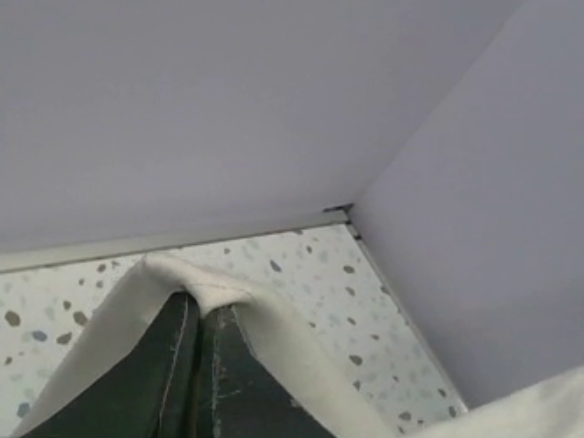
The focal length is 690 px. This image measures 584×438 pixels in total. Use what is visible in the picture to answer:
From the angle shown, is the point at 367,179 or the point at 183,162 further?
the point at 367,179

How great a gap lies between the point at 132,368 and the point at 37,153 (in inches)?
22.56

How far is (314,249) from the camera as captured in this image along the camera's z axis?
0.977m

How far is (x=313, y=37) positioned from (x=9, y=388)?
45.6 centimetres

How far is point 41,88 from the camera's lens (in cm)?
56.2

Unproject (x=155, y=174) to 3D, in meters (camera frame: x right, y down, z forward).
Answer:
(-0.153, -0.050, 0.751)

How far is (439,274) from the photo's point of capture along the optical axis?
100.1cm

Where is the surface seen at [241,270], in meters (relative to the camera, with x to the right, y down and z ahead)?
(-0.066, 0.066, 0.881)

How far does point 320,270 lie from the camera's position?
95.6 centimetres

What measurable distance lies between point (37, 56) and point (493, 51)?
0.603 metres

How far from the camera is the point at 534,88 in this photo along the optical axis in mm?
868

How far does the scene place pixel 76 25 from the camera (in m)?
0.527

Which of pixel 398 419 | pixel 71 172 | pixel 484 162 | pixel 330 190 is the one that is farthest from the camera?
pixel 330 190

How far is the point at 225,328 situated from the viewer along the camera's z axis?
0.119m

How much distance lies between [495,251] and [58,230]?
560 millimetres

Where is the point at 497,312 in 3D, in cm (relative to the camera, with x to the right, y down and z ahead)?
(27.2, 12.4, 93.6)

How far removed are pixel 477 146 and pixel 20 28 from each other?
630mm

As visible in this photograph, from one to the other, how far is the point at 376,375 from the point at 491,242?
0.237m

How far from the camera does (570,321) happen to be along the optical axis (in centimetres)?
86.3

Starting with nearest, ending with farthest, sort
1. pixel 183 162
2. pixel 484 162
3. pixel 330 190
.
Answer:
1. pixel 183 162
2. pixel 484 162
3. pixel 330 190

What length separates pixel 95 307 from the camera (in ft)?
2.419

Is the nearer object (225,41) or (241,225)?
(225,41)

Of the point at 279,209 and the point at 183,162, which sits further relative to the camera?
the point at 279,209
